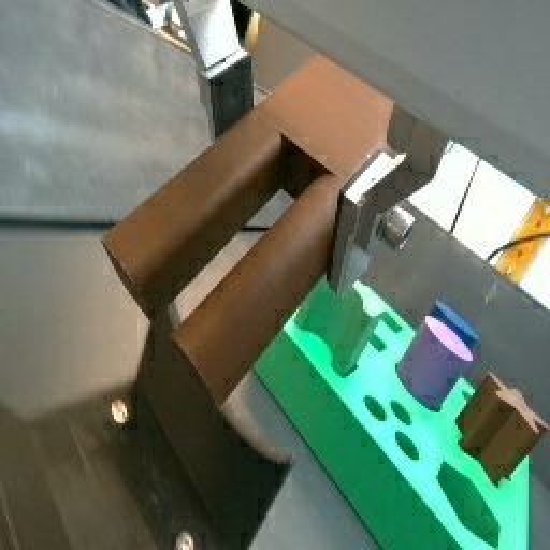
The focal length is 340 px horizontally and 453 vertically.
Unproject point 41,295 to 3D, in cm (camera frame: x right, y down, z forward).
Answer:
(-18.1, 1.2, 26.5)

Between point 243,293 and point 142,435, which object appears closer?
point 243,293

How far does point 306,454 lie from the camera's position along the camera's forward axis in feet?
0.929

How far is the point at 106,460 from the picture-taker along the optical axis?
195 mm

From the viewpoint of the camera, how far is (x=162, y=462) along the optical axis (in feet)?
0.691

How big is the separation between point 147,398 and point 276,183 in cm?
15.8

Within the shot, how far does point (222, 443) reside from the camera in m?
0.193

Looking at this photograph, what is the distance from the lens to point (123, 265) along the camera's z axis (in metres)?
0.114

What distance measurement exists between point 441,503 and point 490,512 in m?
0.057

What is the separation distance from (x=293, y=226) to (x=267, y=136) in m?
0.038

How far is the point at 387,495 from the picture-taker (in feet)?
0.812

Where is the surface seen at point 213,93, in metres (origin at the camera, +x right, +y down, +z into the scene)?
(-0.023, -0.058, 0.141)

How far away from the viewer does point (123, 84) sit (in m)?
0.408

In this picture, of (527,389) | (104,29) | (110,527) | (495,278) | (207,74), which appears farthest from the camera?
(495,278)

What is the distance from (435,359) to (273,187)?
24.0cm

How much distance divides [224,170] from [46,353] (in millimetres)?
186

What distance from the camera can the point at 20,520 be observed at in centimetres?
13.8

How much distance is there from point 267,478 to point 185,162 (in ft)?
1.214

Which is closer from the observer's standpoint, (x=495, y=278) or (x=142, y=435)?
(x=142, y=435)

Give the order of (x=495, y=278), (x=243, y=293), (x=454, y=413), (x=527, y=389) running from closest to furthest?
1. (x=243, y=293)
2. (x=454, y=413)
3. (x=527, y=389)
4. (x=495, y=278)

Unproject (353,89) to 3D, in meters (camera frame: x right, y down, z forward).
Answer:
(0.039, -0.064, 0.152)

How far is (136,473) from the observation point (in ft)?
0.652

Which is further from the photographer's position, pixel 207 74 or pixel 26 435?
pixel 26 435
